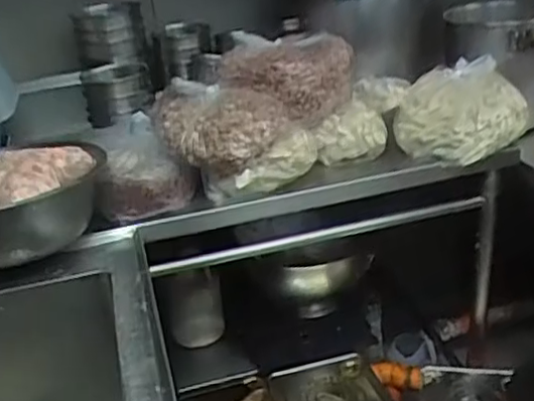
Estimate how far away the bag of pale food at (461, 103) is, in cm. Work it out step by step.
Opposite edges: (394, 115), (529, 115)
Physical size ≈ 27.5 cm
Apparent size = 529 - 394 = 135 px
Focal length ≈ 670 px
Depth = focal length × physical size / apparent size = 670 × 27.5 / 135 = 136.5 cm
